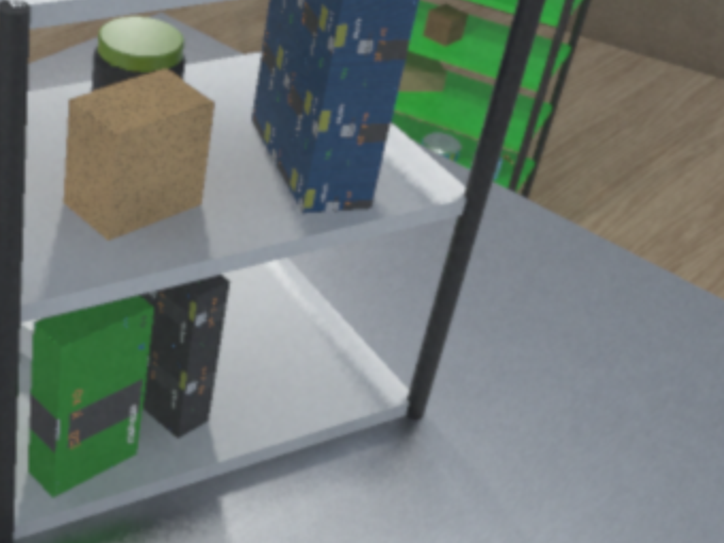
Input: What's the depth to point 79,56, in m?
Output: about 1.73 m
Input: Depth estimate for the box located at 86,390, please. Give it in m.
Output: about 1.03 m
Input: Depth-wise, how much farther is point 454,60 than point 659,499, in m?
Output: about 1.48 m
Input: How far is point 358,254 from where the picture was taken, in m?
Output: about 1.47 m
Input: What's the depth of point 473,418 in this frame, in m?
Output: about 1.29 m
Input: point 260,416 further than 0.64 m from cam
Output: yes
